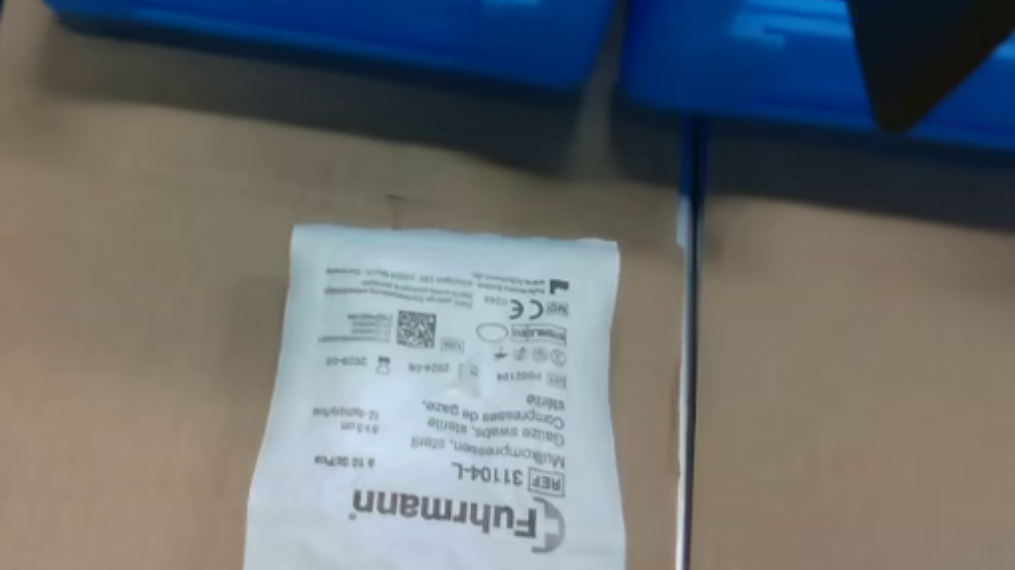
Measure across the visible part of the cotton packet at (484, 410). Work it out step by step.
True span ≈ 7.0 cm
Edge pixels: (270, 410), (611, 410)
Span in the image = 611 - 270 = 341 px
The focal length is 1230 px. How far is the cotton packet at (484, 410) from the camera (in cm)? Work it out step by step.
Depth = focal length · true span / span in the image = 1230 · 7.0 / 341 = 25.2 cm
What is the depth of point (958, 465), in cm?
27.3
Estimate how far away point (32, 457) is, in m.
0.269
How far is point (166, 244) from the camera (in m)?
0.301
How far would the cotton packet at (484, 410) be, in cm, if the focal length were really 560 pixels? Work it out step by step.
Depth = focal length · true span / span in the image = 560 · 7.0 / 341 = 11.5 cm
